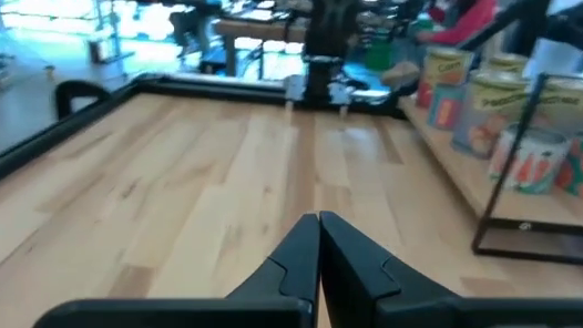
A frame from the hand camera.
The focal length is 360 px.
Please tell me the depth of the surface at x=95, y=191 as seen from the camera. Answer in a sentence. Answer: The surface at x=95, y=191 appears at a camera distance of 40.0 centimetres.
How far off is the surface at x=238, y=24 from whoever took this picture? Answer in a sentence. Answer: The distance between the lens and the surface at x=238, y=24 is 187.1 centimetres.
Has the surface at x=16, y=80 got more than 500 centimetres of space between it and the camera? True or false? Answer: False.
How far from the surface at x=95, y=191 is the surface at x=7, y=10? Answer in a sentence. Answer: The vector from the surface at x=7, y=10 to the surface at x=95, y=191 has a length of 508.6 centimetres.
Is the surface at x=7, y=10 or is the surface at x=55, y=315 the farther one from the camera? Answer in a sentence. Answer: Comparing how far the surface at x=7, y=10 and the surface at x=55, y=315 are from the camera, the farther is the surface at x=7, y=10.
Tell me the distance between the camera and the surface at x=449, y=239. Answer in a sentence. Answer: The depth of the surface at x=449, y=239 is 38.0 centimetres.
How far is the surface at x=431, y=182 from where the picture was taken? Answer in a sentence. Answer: The camera sees the surface at x=431, y=182 at a depth of 49.2 centimetres.
